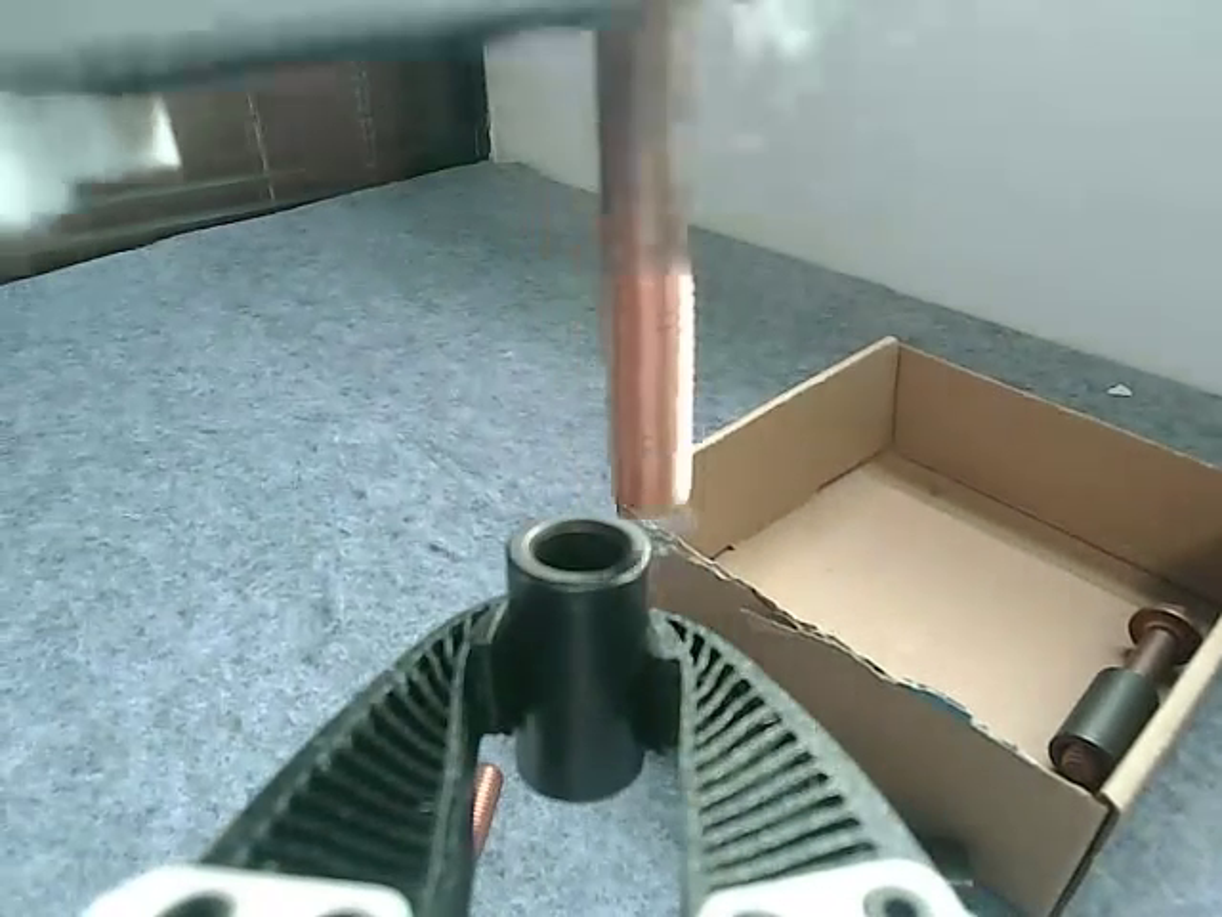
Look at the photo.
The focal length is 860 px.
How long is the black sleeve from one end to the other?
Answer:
1.5 inches
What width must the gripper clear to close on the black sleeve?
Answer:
0.8 inches
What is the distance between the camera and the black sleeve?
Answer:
4.1 inches
